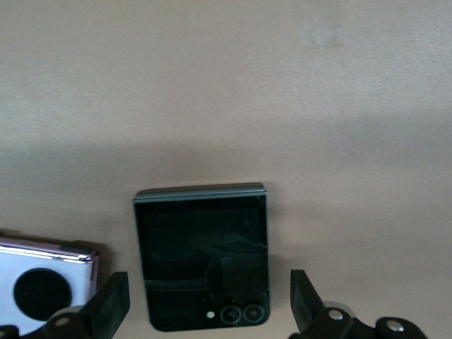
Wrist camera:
Prompt: The small squarish black phone at pixel (203,258): nearer than 2 inches to the end effector's fingertips?
Response: yes

Prompt: need to line the fingers up with the lilac phone at pixel (42,289), which way, left or right? Tell me briefly.
Response: Confirmed: left.

